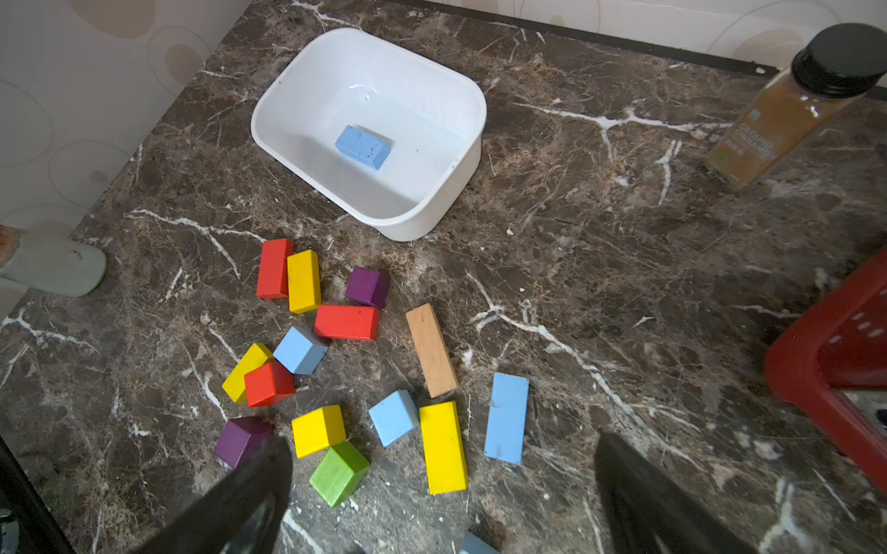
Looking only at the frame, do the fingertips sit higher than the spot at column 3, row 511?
Yes.
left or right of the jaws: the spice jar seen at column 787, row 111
The answer is right.
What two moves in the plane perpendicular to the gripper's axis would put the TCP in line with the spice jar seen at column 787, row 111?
It's 23.7 cm right and 8.7 cm up in the gripper's frame.
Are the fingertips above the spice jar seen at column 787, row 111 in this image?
No.
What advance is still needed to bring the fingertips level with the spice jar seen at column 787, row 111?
Estimated 17.8 cm.
